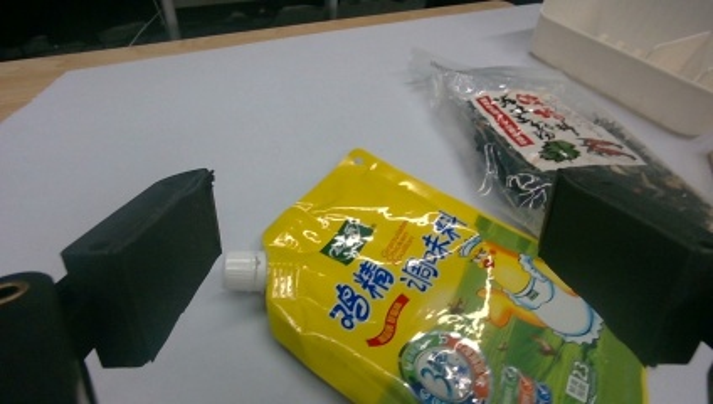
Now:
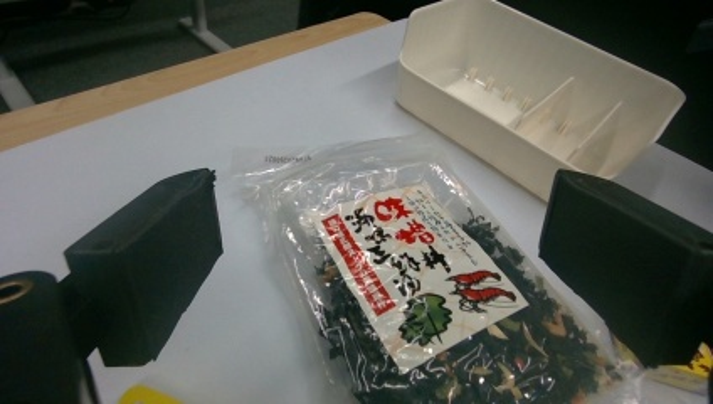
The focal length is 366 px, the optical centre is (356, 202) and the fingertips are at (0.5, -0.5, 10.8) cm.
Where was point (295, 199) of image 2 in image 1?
[456, 85]
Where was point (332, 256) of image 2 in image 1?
[483, 115]
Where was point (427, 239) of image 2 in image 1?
[560, 118]
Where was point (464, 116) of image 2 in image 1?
[595, 53]
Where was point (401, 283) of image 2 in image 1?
[539, 133]
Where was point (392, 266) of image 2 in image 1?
[532, 125]
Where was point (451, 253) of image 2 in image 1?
[579, 128]
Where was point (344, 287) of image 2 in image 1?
[494, 131]
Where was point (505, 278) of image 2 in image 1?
[626, 148]
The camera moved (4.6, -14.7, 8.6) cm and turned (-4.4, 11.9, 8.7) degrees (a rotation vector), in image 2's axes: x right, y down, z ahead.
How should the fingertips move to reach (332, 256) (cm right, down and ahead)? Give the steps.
In image 1: (483, 115)
Lens distortion: small
Without the rotation = (483, 115) rotated by (4.4, -11.9, -8.7) degrees = (388, 77)
Parallax in y = 77 - 256 = -179 px
Pixels from centre = 77 - 202 = -125 px
Depth = (focal length * move down - pixels from centre * move ahead) / parallax = (366 * (-14.7) - (-125) * 8.6) / (-179) = (-5380.2 - (-1075)) / (-179) = -4305.2 / (-179) = 24.1 cm
Right of the camera = (x - centre x) * depth / focal length = (332 - 356) * 24.1 / 366 = -1.6 cm
Down from the camera = (y - centre y) * depth / focal length = (256 - 202) * 24.1 / 366 = 3.6 cm
From the fingertips = (right, down, depth) - fingertips = (-1.6, 3.6, 24.1) - (0.5, -0.5, 10.8) = (-2.1, 4.1, 13.3) cm
Is that point where the fingertips would close? no
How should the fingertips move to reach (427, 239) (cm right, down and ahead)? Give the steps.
In image 1: (560, 118)
Lens distortion: small
Without the rotation = (560, 118) rotated by (4.4, -11.9, -8.7) degrees = (457, 73)
Parallax in y = 73 - 239 = -166 px
Pixels from centre = 73 - 202 = -129 px
Depth = (focal length * move down - pixels from centre * move ahead) / parallax = (366 * (-14.7) - (-129) * 8.6) / (-166) = (-5380.2 - (-1109.4)) / (-166) = -4270.8 / (-166) = 25.7 cm
Right of the camera = (x - centre x) * depth / focal length = (427 - 356) * 25.7 / 366 = 5.0 cm
Down from the camera = (y - centre y) * depth / focal length = (239 - 202) * 25.7 / 366 = 2.6 cm
From the fingertips = (right, down, depth) - fingertips = (5.0, 2.6, 25.7) - (0.5, -0.5, 10.8) = (4.5, 3.1, 14.9) cm
Is that point where the fingertips would close? no
